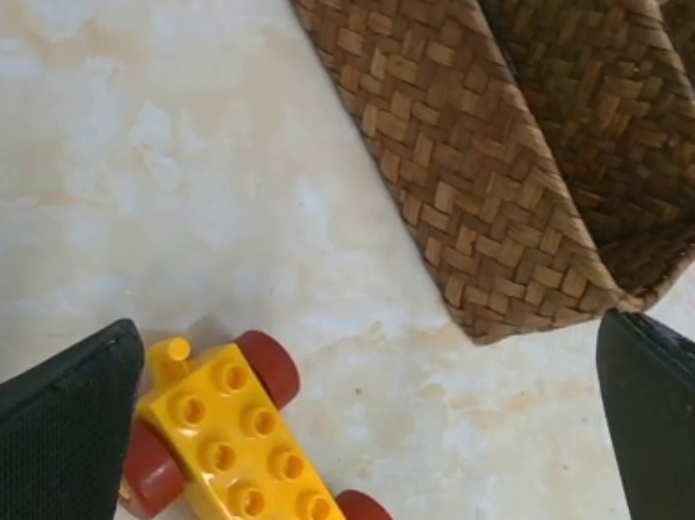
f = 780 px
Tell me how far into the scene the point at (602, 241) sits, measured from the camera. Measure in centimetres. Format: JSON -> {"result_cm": 38.6}
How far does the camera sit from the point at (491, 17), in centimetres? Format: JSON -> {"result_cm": 36.7}
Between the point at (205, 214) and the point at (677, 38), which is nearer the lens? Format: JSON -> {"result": "point at (205, 214)"}
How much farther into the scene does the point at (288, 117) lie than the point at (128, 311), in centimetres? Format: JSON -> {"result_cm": 4.9}
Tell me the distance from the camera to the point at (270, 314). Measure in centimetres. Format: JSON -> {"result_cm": 27.7}
